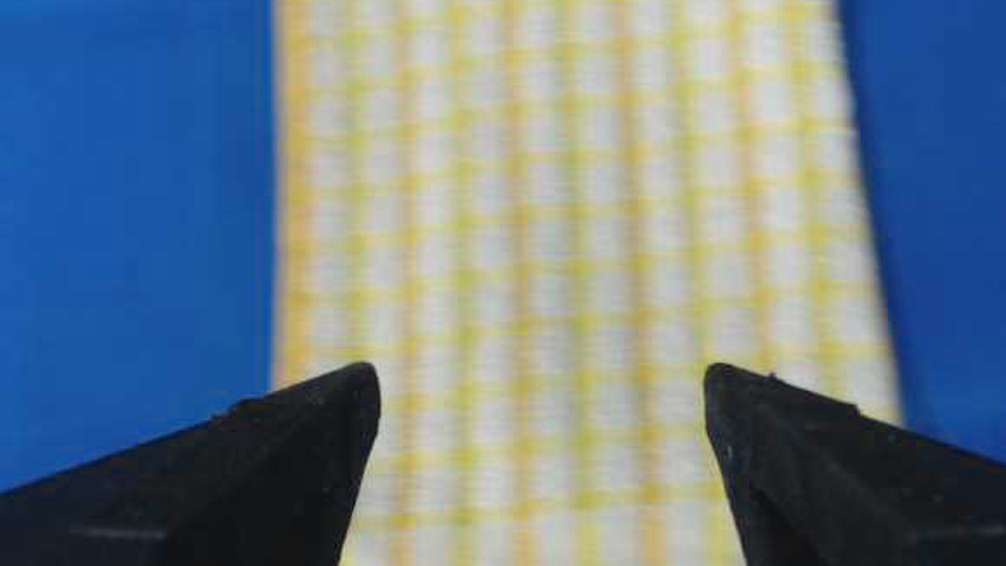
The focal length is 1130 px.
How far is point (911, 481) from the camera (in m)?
0.102
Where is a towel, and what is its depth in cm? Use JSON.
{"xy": [573, 250], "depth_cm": 26.3}
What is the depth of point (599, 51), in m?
0.273
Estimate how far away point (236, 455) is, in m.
0.108
